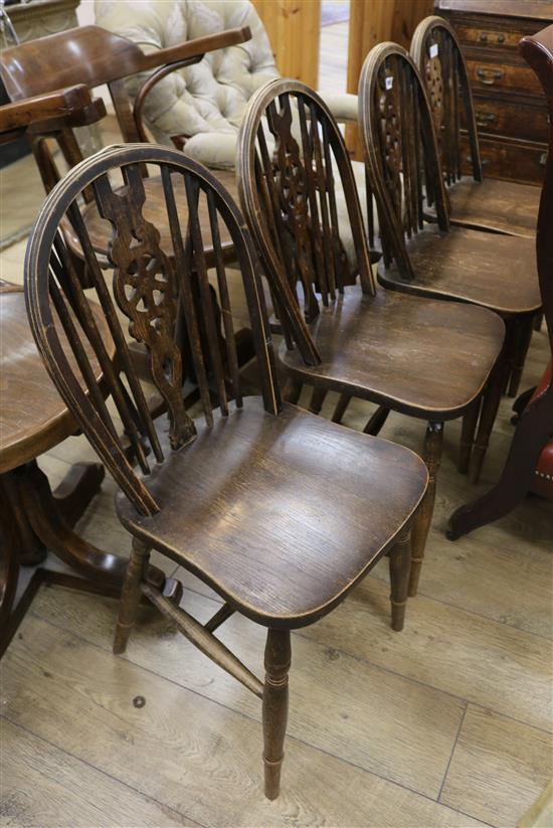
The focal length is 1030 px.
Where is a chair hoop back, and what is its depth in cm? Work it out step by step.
Position in the image: (143, 304)
Opposite edges: (131, 144), (152, 512)
Apparent size = √((152 − 131)² + (512 − 144)²) = 369 px
Physical size ≈ 50.5 cm
Depth = focal length × physical size ÷ apparent size = 1030 × 50.5 ÷ 369 = 141.0 cm
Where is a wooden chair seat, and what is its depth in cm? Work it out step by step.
Position in the image: (278, 509)
Opposite edges: (121, 518), (419, 500)
Apparent size = √((419 − 121)² + (518 − 500)²) = 299 px
Physical size ≈ 41.8 cm
Depth = focal length × physical size ÷ apparent size = 1030 × 41.8 ÷ 299 = 144.0 cm
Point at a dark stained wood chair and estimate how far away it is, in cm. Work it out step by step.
Position in the image: (226, 461)
Opposite edges: (80, 164), (277, 793)
Apparent size = √((277 − 80)² + (793 − 164)²) = 659 px
Physical size ≈ 91.2 cm
Depth = focal length × physical size ÷ apparent size = 1030 × 91.2 ÷ 659 = 142.5 cm
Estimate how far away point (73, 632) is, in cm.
179.4
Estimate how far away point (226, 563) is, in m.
1.367
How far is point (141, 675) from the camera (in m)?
1.720
